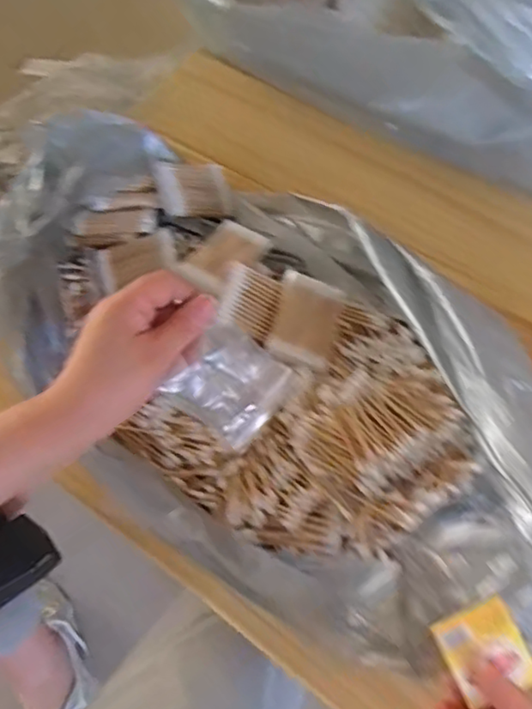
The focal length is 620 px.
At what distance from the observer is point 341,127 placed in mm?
708

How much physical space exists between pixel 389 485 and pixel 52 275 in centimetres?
31.4

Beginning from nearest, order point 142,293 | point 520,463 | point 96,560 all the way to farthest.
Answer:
point 520,463, point 142,293, point 96,560

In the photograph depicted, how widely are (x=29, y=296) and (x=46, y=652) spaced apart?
515 millimetres

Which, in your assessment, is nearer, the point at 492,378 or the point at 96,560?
the point at 492,378

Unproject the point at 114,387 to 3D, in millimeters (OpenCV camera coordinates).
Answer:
(-95, 20, 391)

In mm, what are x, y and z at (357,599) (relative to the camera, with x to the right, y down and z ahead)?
(62, 165, 442)

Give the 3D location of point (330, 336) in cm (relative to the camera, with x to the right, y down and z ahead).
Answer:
(5.6, -1.8, 54.2)

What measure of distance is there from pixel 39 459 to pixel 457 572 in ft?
0.823

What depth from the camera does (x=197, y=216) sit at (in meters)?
0.613

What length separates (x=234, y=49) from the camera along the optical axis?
0.473 meters

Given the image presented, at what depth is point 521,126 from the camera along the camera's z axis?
1.702 feet

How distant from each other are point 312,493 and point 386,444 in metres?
0.069

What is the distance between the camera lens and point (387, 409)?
0.501 meters

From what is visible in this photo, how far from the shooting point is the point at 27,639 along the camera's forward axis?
79.0 cm

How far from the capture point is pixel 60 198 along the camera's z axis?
1.672 ft

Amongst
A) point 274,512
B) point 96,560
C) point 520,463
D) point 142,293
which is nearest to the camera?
point 520,463

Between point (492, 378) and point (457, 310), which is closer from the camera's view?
point (492, 378)

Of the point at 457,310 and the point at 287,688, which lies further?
the point at 287,688

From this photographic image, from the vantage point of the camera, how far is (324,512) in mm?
497

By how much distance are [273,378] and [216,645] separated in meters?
0.239

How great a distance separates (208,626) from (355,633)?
0.161 m

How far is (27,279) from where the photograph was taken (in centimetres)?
49.6
